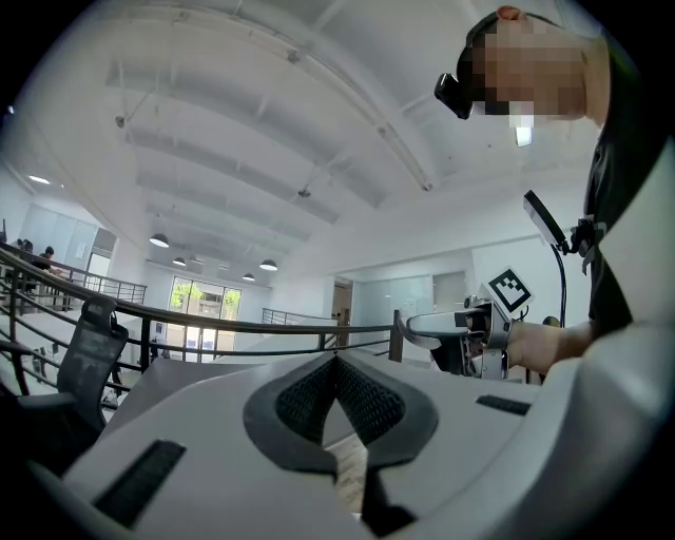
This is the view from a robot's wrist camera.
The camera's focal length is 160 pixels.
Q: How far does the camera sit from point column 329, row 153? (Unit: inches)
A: Estimated at 105.4in.
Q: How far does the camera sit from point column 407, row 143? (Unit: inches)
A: Estimated at 85.5in.
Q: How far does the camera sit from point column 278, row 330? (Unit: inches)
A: Estimated at 54.3in.
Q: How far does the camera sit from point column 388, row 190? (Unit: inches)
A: Estimated at 137.9in.
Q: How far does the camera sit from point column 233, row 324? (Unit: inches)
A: Estimated at 43.1in.
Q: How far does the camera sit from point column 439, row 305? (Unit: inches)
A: Estimated at 175.3in.
